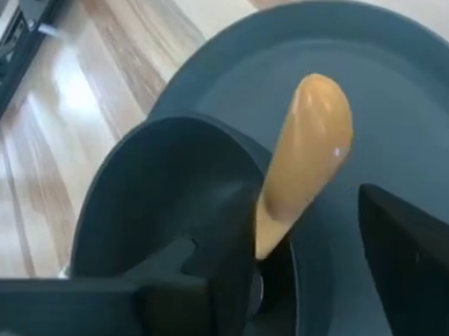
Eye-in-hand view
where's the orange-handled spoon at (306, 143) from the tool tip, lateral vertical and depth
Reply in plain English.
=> Using the gripper's own axes, the move from the fingertips to the orange-handled spoon at (306, 143) is 0.3 cm left, 2.7 cm up and 2.5 cm back.
